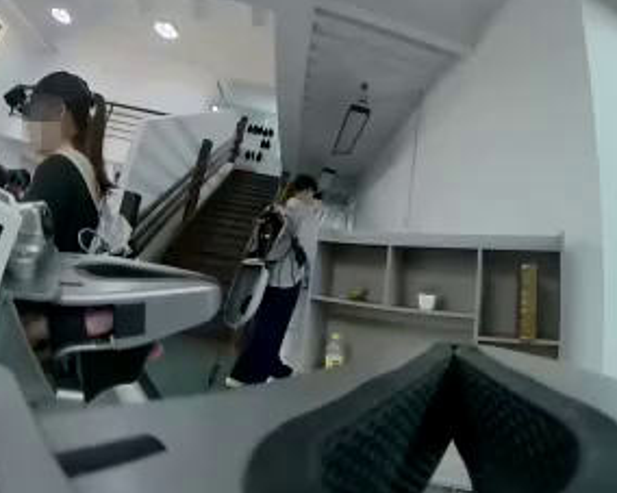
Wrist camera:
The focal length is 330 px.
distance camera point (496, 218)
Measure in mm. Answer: 1314 millimetres
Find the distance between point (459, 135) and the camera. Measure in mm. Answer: 1837 millimetres
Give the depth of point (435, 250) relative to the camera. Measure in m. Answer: 1.104 metres
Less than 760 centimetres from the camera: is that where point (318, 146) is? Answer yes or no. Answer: yes
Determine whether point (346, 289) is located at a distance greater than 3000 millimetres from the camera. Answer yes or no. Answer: no
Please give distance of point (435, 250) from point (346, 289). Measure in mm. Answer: 388 millimetres
